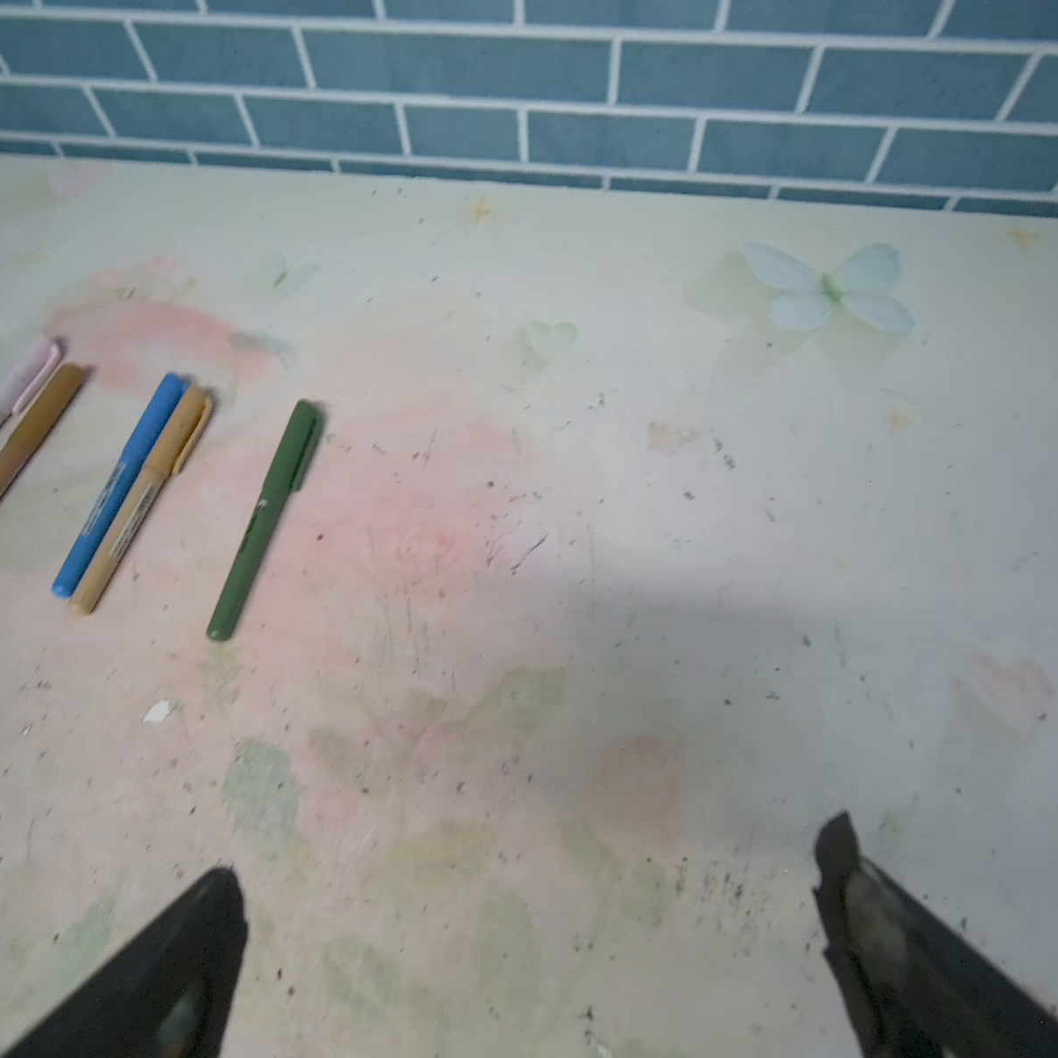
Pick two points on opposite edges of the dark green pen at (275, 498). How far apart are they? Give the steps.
True span ≈ 13.7 cm
Endpoints: (215, 640), (315, 404)
Span in pixels = √((315 - 215)² + (640 - 404)²) = 256 px
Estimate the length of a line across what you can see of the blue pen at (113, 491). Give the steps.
True span ≈ 13.6 cm
Endpoints: (56, 595), (179, 375)
Span in pixels = √((179 - 56)² + (595 - 375)²) = 252 px
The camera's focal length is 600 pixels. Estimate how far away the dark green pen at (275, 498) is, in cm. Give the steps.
Depth = focal length · true span / span in pixels = 600 · 13.7 / 256 = 32.1 cm
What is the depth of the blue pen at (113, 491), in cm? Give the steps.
Depth = focal length · true span / span in pixels = 600 · 13.6 / 252 = 32.4 cm
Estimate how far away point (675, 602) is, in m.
0.295
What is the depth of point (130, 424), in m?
0.359
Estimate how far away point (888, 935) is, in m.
0.077
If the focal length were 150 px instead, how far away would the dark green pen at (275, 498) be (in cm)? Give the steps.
Depth = focal length · true span / span in pixels = 150 · 13.7 / 256 = 8.0 cm
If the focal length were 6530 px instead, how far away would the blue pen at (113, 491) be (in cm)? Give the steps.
Depth = focal length · true span / span in pixels = 6530 · 13.6 / 252 = 352.4 cm
